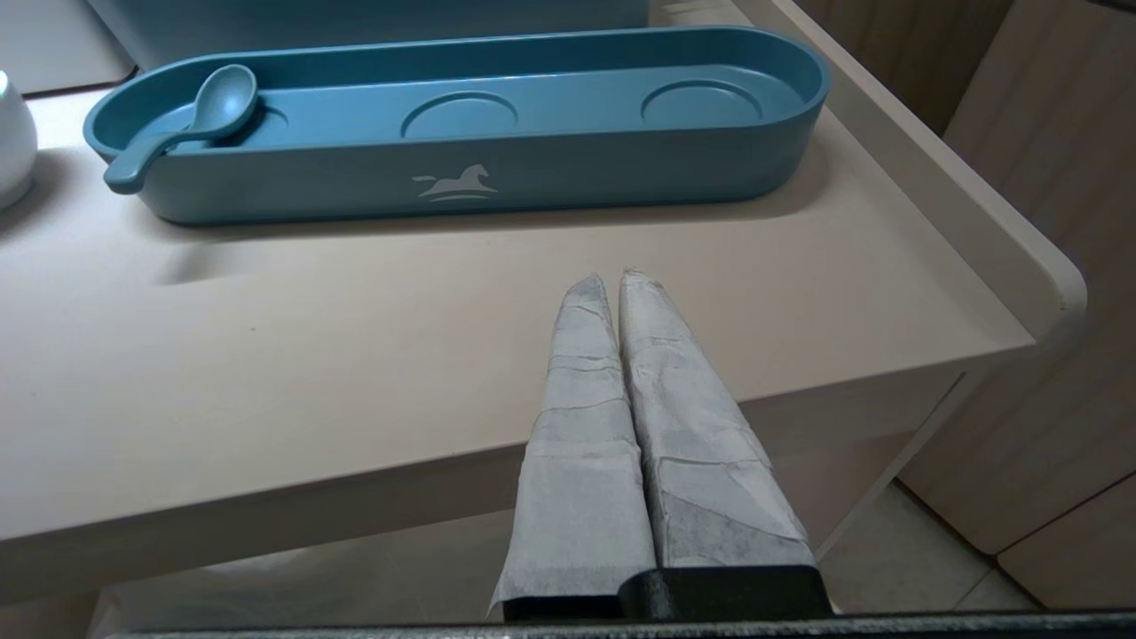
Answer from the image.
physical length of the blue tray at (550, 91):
15.1 inches.
